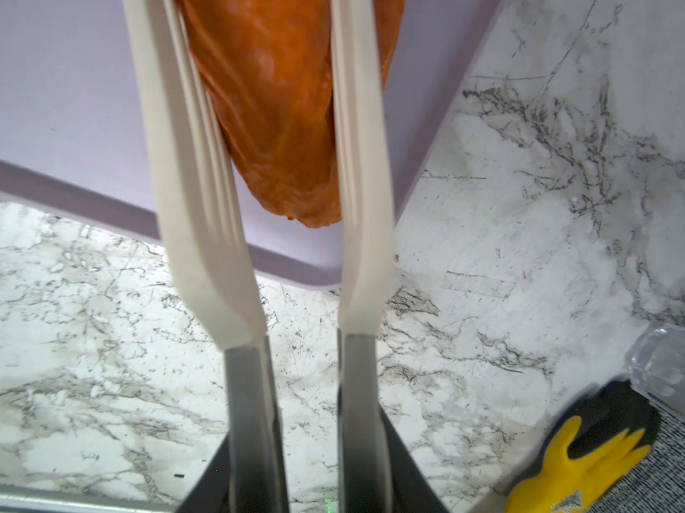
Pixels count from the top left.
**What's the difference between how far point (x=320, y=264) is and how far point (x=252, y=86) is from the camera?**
Around 10.0 cm, I think.

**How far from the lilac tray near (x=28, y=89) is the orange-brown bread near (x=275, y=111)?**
roughly 11.6 cm

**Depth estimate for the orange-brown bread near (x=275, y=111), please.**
6.5 cm or so.

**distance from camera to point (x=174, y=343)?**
Somewhere near 16.0 cm.

